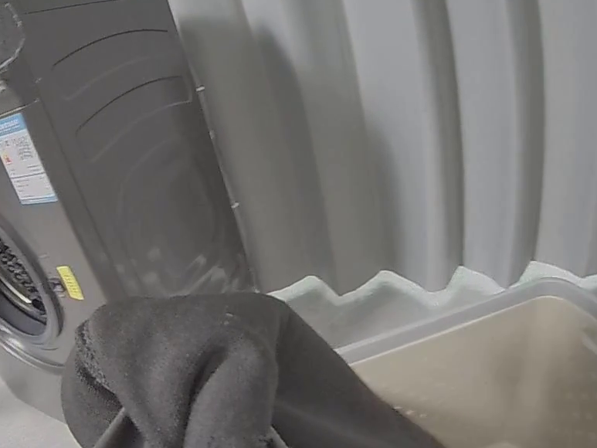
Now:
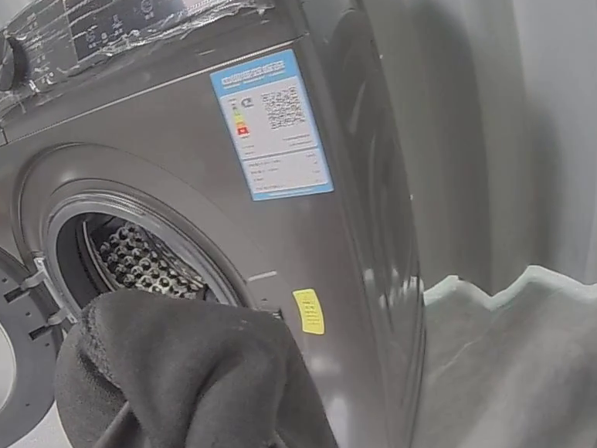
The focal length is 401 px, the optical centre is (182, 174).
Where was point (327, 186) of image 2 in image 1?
[54, 197]
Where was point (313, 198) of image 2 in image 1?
[50, 204]
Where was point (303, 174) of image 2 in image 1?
[41, 189]
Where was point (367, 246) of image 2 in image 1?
[103, 239]
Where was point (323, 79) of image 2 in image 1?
[48, 129]
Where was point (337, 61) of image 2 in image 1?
[80, 112]
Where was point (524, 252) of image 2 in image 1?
[373, 258]
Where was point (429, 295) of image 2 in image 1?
[290, 290]
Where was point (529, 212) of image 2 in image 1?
[372, 222]
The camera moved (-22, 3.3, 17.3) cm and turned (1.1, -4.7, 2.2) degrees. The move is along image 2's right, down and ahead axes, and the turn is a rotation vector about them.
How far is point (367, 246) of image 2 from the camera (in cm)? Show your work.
Same point in image 1: (103, 239)
Lens distortion: too large to triangulate
Estimated depth ≈ 31.9 cm
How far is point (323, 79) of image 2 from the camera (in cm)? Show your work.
Same point in image 1: (48, 129)
Lens distortion: too large to triangulate
Estimated depth ≈ 28.1 cm
